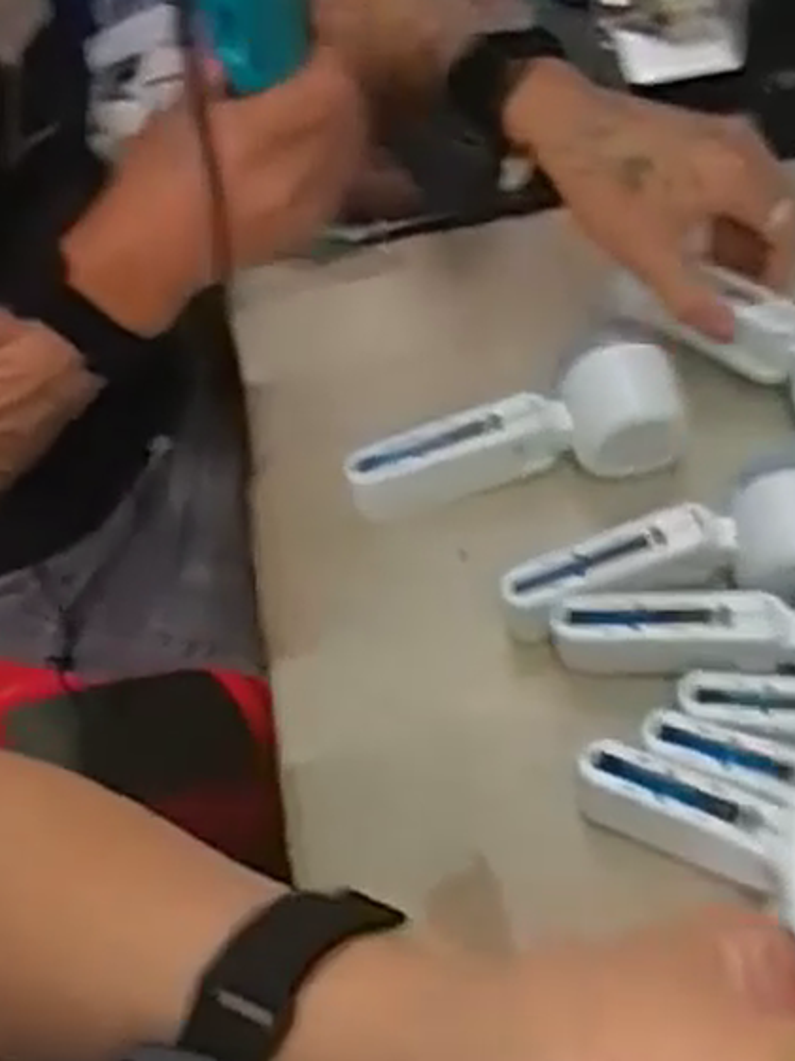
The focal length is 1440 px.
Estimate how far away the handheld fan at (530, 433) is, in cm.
71.9
